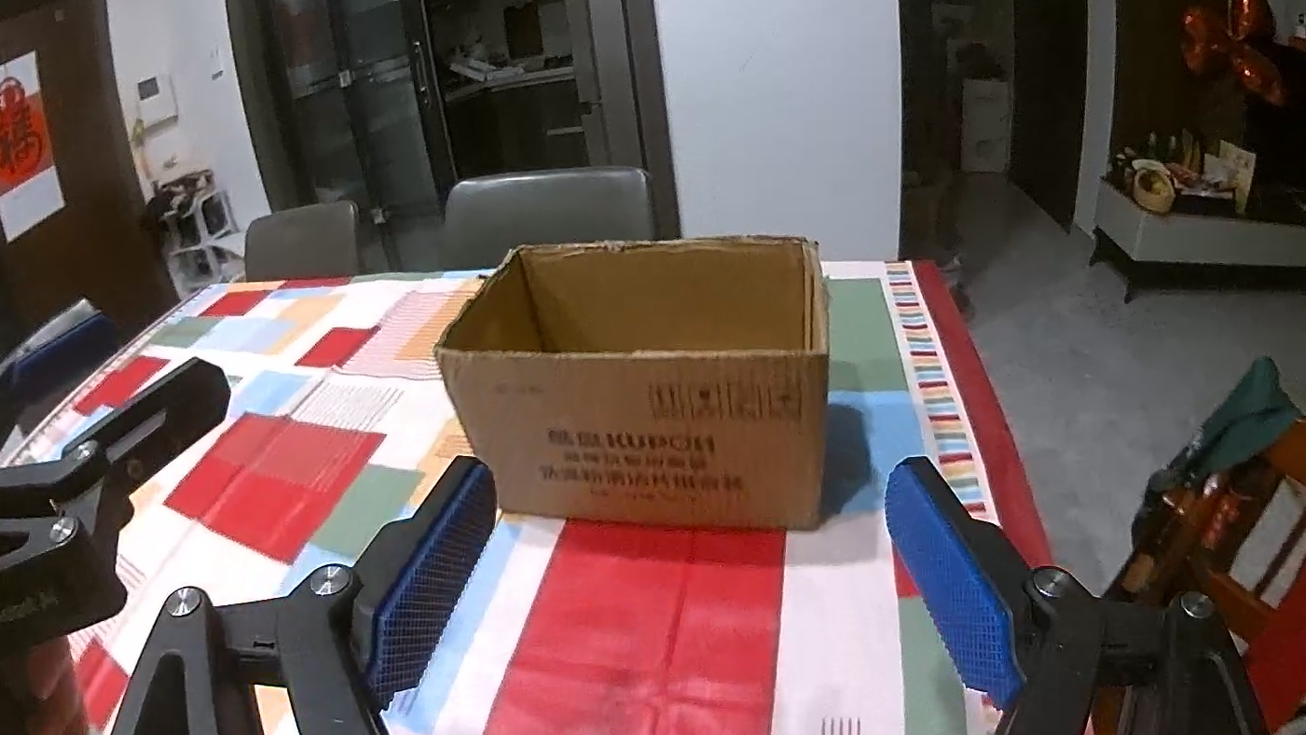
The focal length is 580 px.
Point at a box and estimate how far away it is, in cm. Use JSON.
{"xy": [653, 383], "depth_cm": 30.5}
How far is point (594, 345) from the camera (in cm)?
47.9
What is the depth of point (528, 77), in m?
3.314
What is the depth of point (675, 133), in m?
1.439
